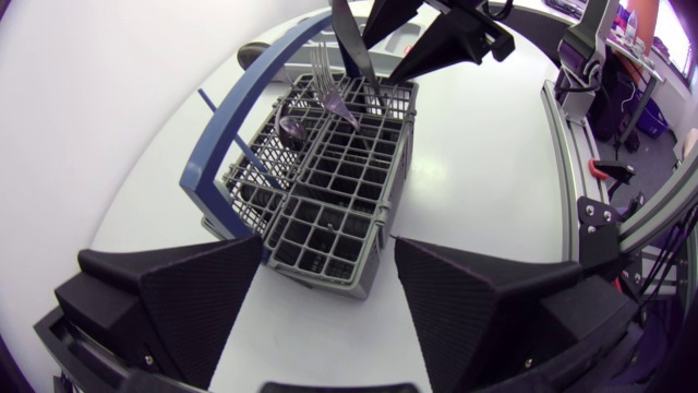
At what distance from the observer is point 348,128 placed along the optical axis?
0.760 ft

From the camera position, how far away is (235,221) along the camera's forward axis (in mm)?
130

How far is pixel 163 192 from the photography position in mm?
404

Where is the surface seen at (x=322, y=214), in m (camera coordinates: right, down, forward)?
(-0.012, 0.027, 0.183)

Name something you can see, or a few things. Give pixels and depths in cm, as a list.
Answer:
- basket [326, 174]: 19.9 cm

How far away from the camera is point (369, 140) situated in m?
0.215

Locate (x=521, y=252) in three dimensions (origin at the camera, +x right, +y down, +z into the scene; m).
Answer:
(0.223, 0.091, 0.230)

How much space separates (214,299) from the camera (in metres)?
0.063

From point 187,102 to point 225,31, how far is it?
0.289 metres

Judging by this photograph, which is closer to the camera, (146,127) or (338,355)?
(338,355)

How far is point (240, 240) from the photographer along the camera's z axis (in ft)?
0.282

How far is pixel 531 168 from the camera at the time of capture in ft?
0.939

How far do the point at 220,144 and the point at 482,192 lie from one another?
12.03 inches

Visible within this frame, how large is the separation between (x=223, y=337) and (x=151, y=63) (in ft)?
2.323

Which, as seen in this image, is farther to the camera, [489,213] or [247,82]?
[489,213]

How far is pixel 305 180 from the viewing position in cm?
20.2

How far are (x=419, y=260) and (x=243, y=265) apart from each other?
0.212ft

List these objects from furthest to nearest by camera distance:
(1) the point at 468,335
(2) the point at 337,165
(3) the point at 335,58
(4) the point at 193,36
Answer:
1. (4) the point at 193,36
2. (3) the point at 335,58
3. (2) the point at 337,165
4. (1) the point at 468,335
